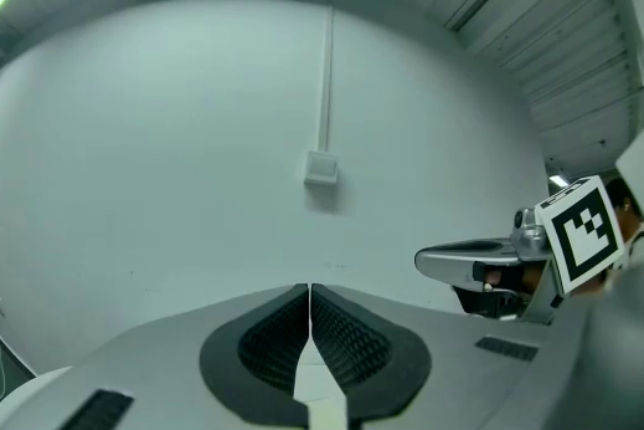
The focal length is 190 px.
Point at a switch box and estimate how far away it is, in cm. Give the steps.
Location: (320, 169)
Opposite edges: (304, 168), (338, 168)
Span in the image = 338 − 304 = 34 px
Physical span ≈ 9.1 cm
Depth = focal length × physical span / span in the image = 190 × 9.1 / 34 = 50.9 cm
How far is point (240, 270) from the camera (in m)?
0.459
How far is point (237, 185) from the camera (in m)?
0.491
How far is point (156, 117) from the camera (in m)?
0.478
